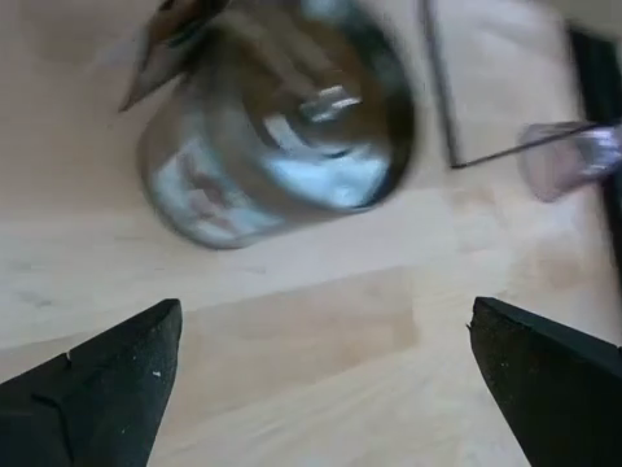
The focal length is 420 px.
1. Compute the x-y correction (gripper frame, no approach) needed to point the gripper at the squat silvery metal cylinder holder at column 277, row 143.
left: 12 millimeters; up: 40 millimeters
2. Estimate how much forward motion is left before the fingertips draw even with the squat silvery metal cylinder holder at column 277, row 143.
21 millimeters
